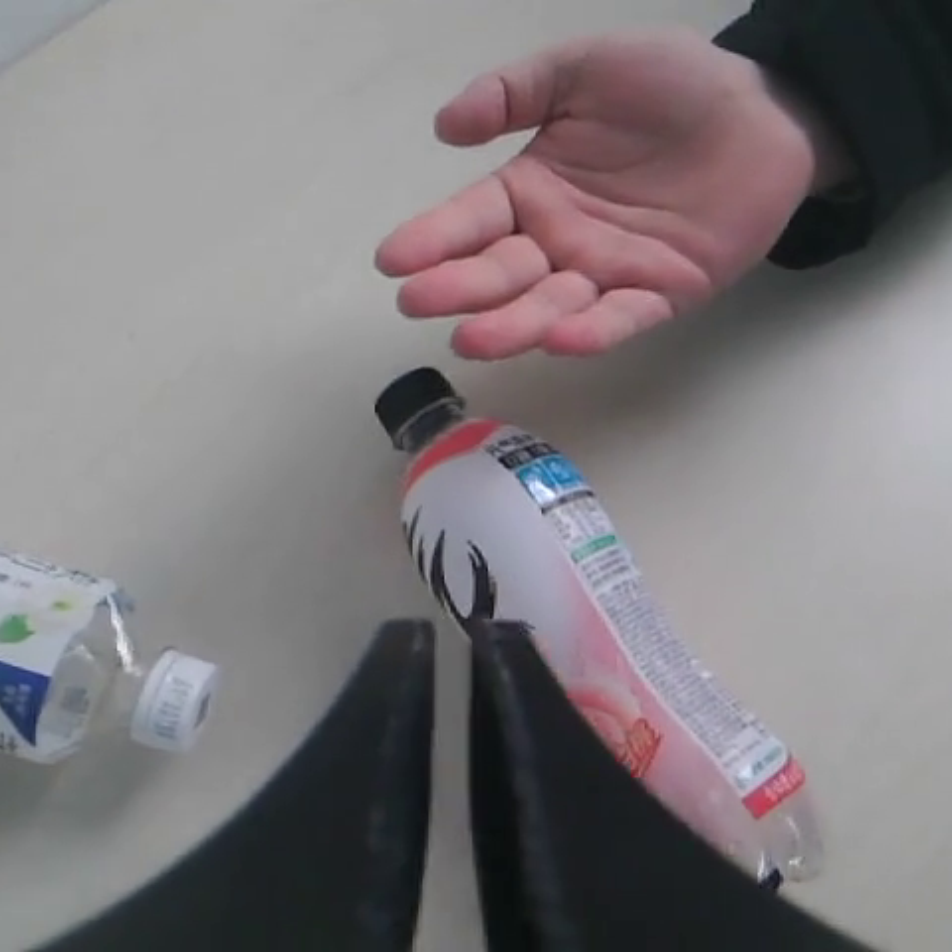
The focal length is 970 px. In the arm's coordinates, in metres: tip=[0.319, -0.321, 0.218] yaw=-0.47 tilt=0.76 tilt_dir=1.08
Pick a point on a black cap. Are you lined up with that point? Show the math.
Black cap: at (423, 387)
Going straight down, the gripper lands at: (441, 793)
Offset right in the image ~ -0.008 m
Offset up in the image ~ 0.136 m
Image right, in the arm's axes = (cos(yaw), sin(yaw)) = (cos(-0.47), sin(-0.47)) = (0.892, -0.453)
Image up, in the arm's axes = (-sin(yaw), cos(yaw)) = (0.453, 0.892)
Move = offset right * image right + offset up * image up = -0.008 * (0.892, -0.453) + 0.136 * (0.453, 0.892) = (0.054, 0.125) m
Goal = tip + move = (0.319, -0.321) + (0.054, 0.125) = (0.373, -0.196) m
Length of the move = sqrt(0.054**2 + 0.125**2) = 0.136 m
Lined up (within 0.02 m)? 0.136 >= 0.02, so no
